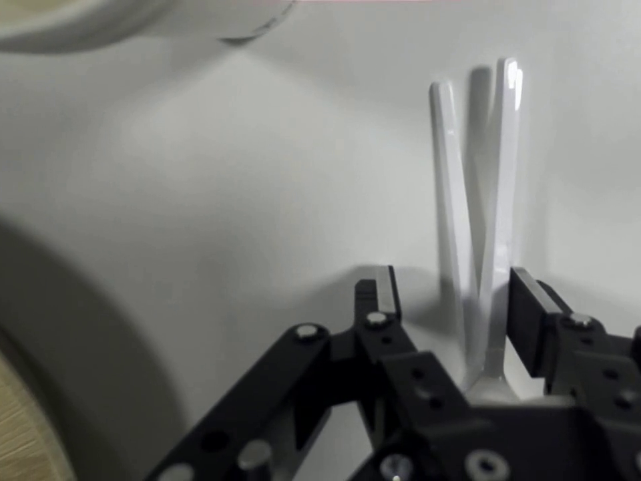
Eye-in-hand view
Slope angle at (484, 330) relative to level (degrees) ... 21
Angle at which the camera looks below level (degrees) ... 70
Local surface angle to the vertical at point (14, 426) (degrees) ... 87
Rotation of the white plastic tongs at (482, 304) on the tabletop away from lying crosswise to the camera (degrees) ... 84
